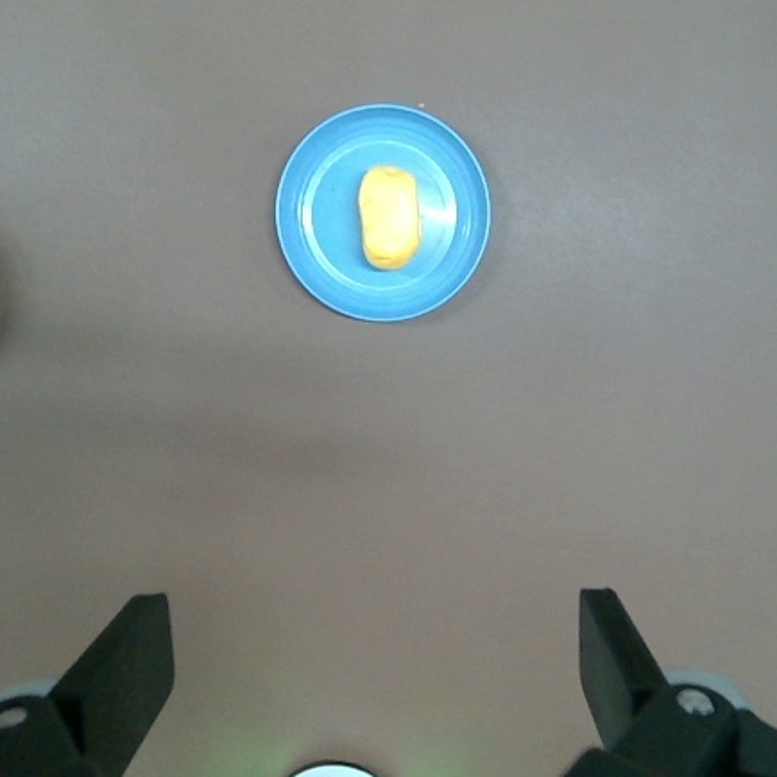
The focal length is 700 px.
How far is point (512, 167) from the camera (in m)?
0.655
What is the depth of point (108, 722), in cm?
12.0
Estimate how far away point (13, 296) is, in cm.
66.9
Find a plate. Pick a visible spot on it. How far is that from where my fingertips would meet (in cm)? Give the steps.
Where the fingertips would meet: at (375, 602), depth ~ 16.4 cm
Plate: at (315, 212), depth ~ 65.1 cm
Ahead = object depth - fingertip depth = 65.1 - 16.4 = 48.7 cm
Right of the fingertips ~ -8.8 cm
Down from the fingertips ~ -18.9 cm
Straight-line distance = sqrt(ahead**2 + right**2 + down**2) = sqrt(48.7**2 + (-8.8)**2 + (-18.9)**2) = 53.0 cm
